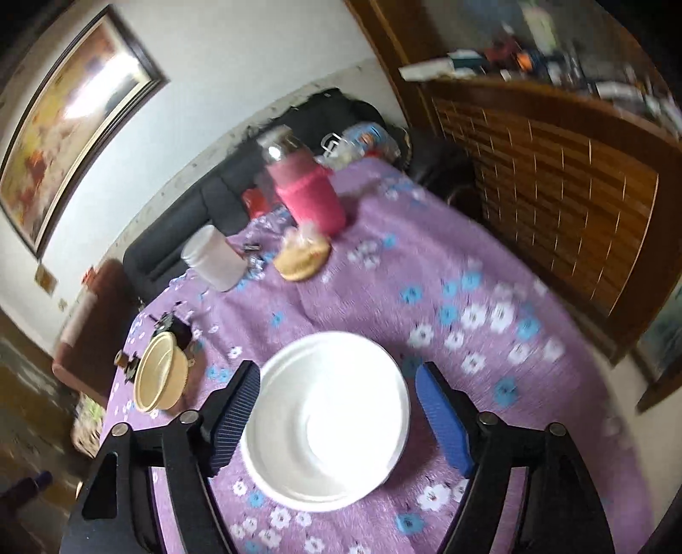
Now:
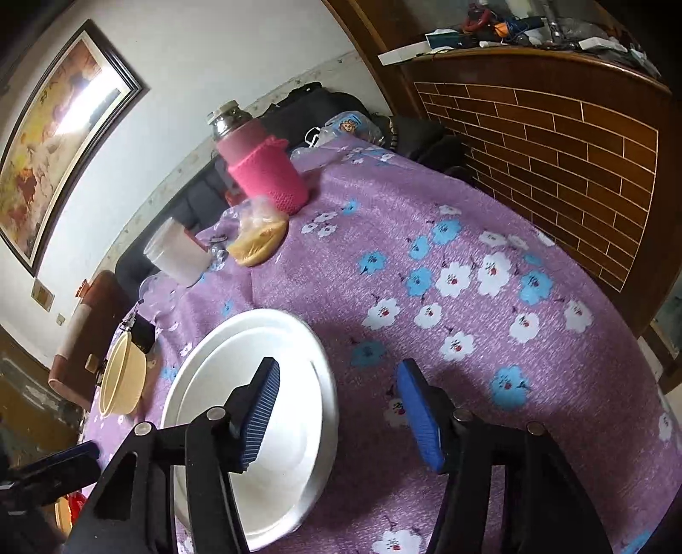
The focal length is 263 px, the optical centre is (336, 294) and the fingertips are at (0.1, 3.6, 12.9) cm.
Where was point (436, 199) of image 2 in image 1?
[464, 249]
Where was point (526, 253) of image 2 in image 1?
[525, 302]
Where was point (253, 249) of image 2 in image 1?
[300, 267]
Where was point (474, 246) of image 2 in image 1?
[490, 294]
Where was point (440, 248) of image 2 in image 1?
[466, 292]
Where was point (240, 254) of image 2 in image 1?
[287, 270]
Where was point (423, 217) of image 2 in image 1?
[454, 266]
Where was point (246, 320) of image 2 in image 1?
[325, 339]
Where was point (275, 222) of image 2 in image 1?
[320, 245]
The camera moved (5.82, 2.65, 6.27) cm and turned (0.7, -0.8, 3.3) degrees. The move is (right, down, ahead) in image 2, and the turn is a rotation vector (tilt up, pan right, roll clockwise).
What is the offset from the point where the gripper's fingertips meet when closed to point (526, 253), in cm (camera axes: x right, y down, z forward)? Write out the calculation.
In image 1: (525, 302)
Lens distortion: too large to triangulate
Depth ~ 13.7 cm
Right of the camera ~ 12.3 cm
Down from the camera ~ -2.7 cm
Offset = (right, down, depth) - fingertips = (12.3, -2.7, 13.7) - (0.1, 3.6, 12.9) = (12.2, -6.3, 0.8) cm
Between the fingers? no
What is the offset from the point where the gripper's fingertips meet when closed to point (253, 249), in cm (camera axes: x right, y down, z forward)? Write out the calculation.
In image 1: (300, 267)
Lens distortion: too large to triangulate
Depth ~ 32.4 cm
Right of the camera ~ -10.8 cm
Down from the camera ~ -5.8 cm
Offset = (right, down, depth) - fingertips = (-10.8, -5.8, 32.4) - (0.1, 3.6, 12.9) = (-10.9, -9.4, 19.5) cm
Between the fingers? no
